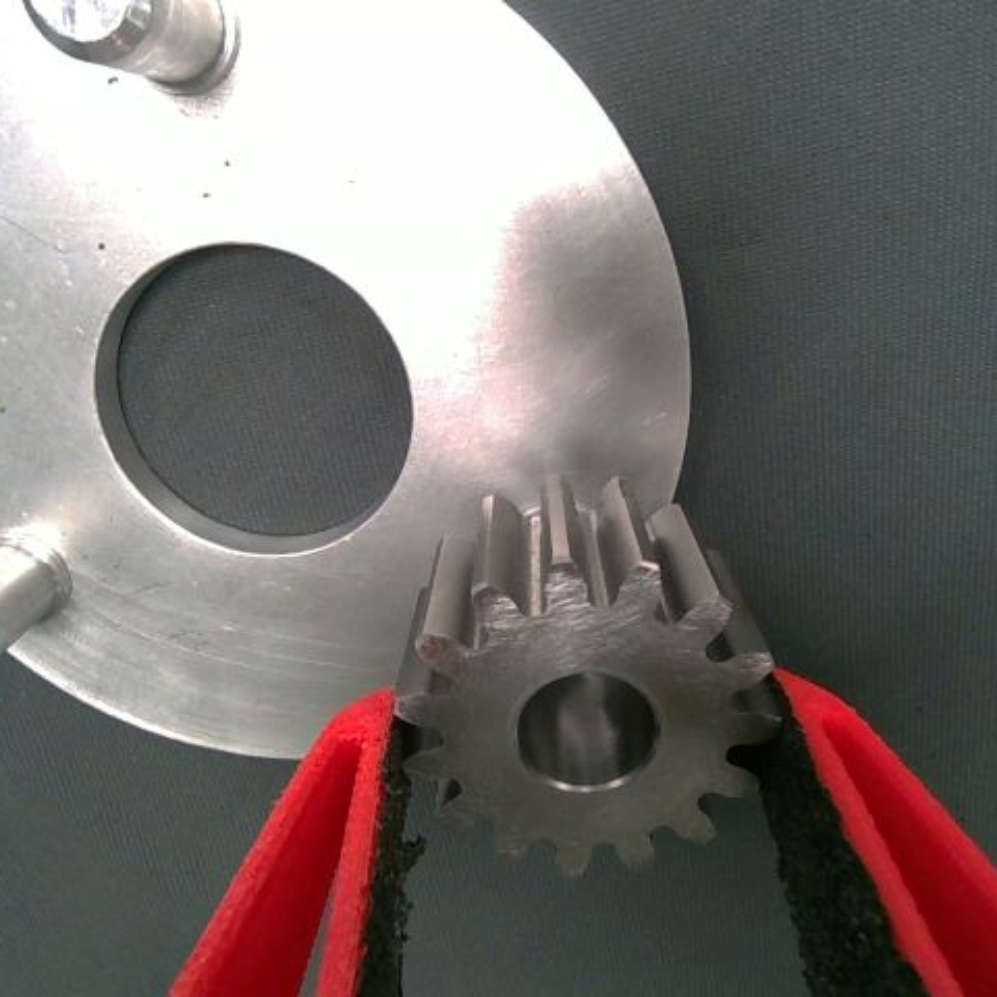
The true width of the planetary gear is 3.7 cm.
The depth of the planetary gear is 9.2 cm.
